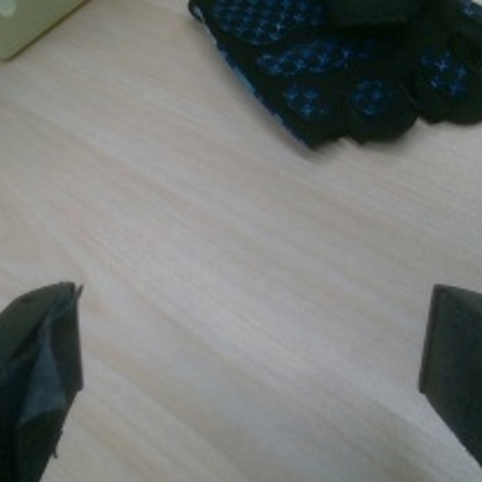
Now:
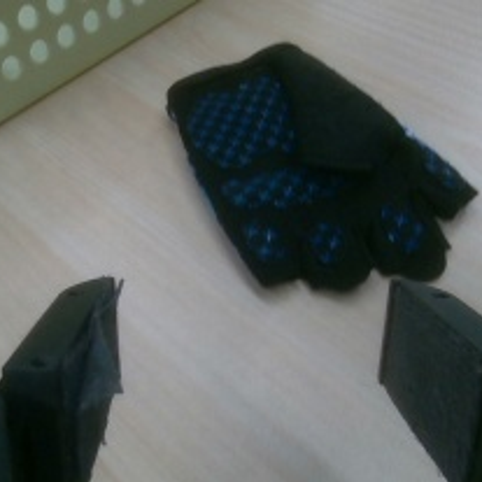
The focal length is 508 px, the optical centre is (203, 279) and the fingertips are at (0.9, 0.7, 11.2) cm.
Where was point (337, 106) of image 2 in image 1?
out of view
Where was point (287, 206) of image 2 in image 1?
[324, 70]
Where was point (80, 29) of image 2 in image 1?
out of view
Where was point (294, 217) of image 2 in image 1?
[332, 79]
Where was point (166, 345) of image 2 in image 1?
[223, 213]
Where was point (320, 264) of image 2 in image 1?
[364, 117]
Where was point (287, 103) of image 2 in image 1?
out of view
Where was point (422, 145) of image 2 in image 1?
out of view
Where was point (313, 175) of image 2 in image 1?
[346, 41]
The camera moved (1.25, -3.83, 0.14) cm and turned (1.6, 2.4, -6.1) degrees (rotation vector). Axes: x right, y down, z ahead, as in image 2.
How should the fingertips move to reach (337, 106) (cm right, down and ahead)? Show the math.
In image 1: out of view, so can't triangulate
Estimated depth ~ 19.5 cm
Right of the camera = (x - centre x) * depth / focal length = (337 - 203) * 19.5 / 508 = 5.1 cm
Down from the camera = (y - centre y) * depth / focal length = (106 - 279) * 19.5 / 508 = -6.6 cm
From the fingertips = (right, down, depth) - fingertips = (5.1, -6.6, 19.5) - (0.9, 0.7, 11.2) = (4.2, -7.3, 8.3) cm
If I closed now, would that point be between the fingertips? no
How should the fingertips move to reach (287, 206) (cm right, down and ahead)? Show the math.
In image 1: (324, 70)
Lens distortion: small
Corrected for the turn = (324, 70) rotated by (-1.6, -2.4, 6.1) degrees = (321, 101)
Disparity in y = 101 - 206 = -105 px
Pixels from centre = 101 - 279 = -178 px
Depth = (focal length * move down - pixels from centre * move ahead) / disparity = (508 * (-3.83) - (-178) * 0.14) / (-105) = (-1945.64 - (-24.92)) / (-105) = -1920.72 / (-105) = 18.3 cm
Right of the camera = (x - centre x) * depth / focal length = (287 - 203) * 18.3 / 508 = 3.0 cm
Down from the camera = (y - centre y) * depth / focal length = (206 - 279) * 18.3 / 508 = -2.6 cm
From the fingertips = (right, down, depth) - fingertips = (3.0, -2.6, 18.3) - (0.9, 0.7, 11.2) = (2.1, -3.3, 7.1) cm
If I closed now, would that point be between the fingertips? no
